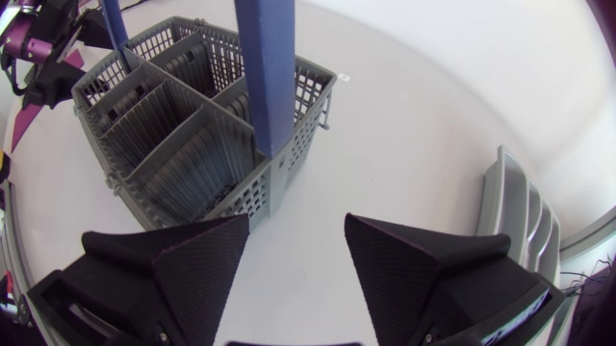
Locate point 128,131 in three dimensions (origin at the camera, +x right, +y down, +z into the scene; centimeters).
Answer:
(-15.1, -2.7, 15.0)

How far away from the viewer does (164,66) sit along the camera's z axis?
0.186 m

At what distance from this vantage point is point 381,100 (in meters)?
0.320

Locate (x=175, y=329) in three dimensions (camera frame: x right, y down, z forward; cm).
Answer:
(-3.7, 5.0, 4.3)

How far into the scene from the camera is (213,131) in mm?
161

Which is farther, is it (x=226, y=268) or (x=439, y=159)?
(x=439, y=159)

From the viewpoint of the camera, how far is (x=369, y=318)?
16.7 cm

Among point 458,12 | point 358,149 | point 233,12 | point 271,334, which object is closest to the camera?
point 271,334

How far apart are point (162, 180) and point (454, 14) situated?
0.602 meters

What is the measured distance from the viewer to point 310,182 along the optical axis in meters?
0.235

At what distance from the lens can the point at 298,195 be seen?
22.6 cm

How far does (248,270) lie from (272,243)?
3.5cm

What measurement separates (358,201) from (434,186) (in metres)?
0.118

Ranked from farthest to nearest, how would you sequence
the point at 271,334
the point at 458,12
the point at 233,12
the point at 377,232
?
the point at 233,12 → the point at 458,12 → the point at 271,334 → the point at 377,232

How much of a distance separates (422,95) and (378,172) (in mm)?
213

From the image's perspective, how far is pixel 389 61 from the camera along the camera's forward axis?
39.0 cm

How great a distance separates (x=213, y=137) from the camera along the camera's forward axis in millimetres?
164

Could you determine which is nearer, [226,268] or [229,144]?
[226,268]

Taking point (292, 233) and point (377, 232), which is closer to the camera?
point (377, 232)

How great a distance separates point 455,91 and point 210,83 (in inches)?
19.44

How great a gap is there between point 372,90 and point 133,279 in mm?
364

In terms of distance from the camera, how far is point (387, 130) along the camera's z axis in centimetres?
28.9

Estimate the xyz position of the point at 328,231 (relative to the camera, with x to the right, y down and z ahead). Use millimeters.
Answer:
(29, 69, 210)
